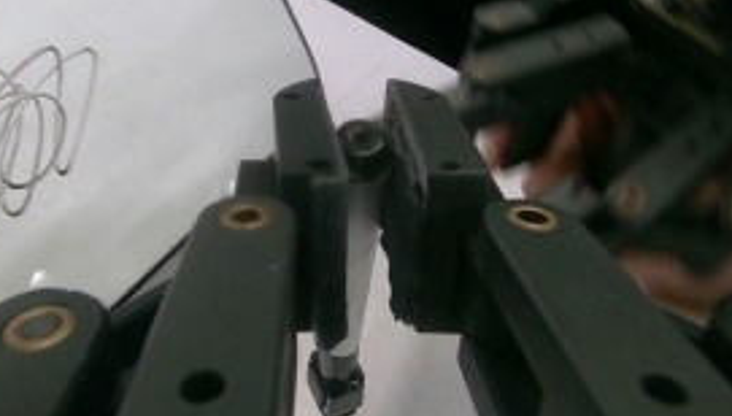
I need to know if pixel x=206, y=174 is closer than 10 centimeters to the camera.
No
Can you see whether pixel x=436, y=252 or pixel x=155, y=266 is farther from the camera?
pixel x=155, y=266
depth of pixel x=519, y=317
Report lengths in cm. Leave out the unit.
6.8
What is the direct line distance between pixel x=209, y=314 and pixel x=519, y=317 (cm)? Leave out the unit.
3.4
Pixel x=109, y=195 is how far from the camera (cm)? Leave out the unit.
20.3
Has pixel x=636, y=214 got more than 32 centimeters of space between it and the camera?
No
